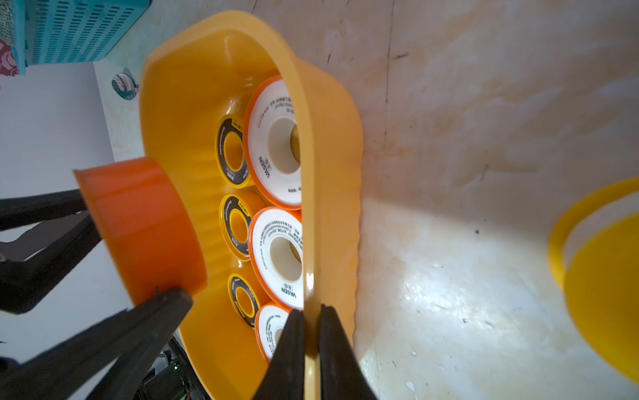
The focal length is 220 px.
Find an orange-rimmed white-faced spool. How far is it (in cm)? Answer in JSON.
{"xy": [138, 229], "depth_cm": 8.9}
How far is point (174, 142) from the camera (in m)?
0.182
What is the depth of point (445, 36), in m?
0.096
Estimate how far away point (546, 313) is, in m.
0.094
